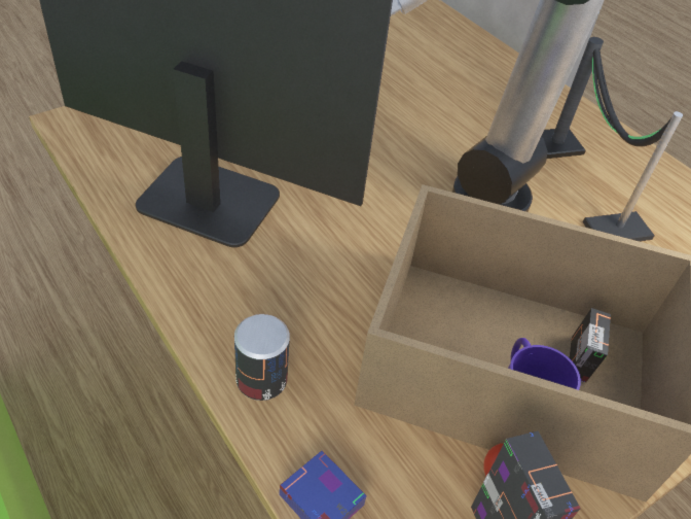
estimated 3D distance, the monitor at (229, 96) to the box at (322, 491)	58.8 cm
farther from camera (the monitor at (229, 96) vs the can at (261, 356))	the monitor
the spot at (502, 236) distance to camera	109.0 cm
the box at (322, 491) observed depth	88.2 cm
distance from camera to the spot at (82, 91)	118.7 cm
the spot at (667, 336) camera range	101.9 cm
